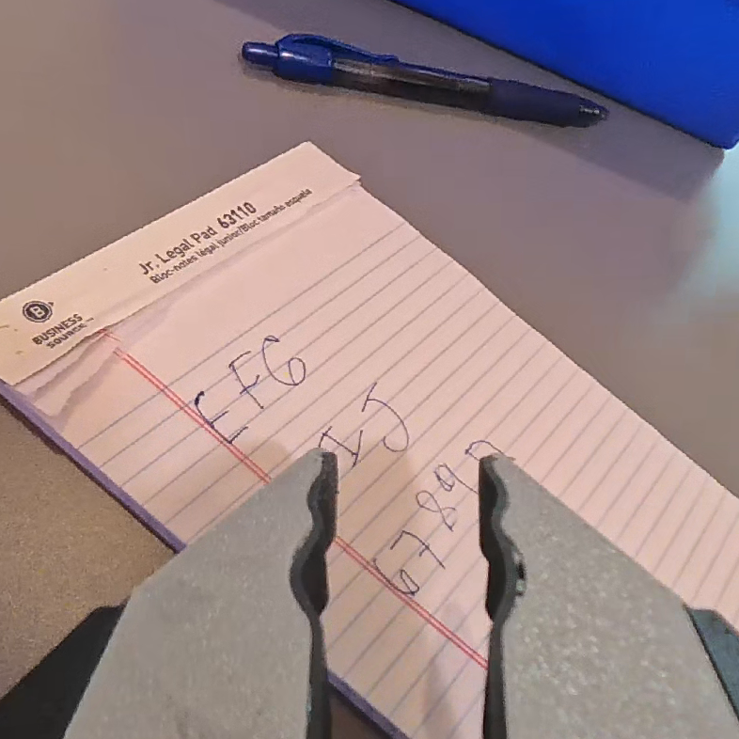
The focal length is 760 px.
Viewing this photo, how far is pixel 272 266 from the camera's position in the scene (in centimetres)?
22.6

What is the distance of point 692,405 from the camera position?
9.57 inches

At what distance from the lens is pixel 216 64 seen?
27.8cm

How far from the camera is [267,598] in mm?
92

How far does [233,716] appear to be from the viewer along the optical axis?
0.074 m

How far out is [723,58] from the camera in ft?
1.050

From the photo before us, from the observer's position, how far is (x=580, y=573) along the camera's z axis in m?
0.095

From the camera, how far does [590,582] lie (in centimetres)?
9.4

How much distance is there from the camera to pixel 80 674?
0.264ft
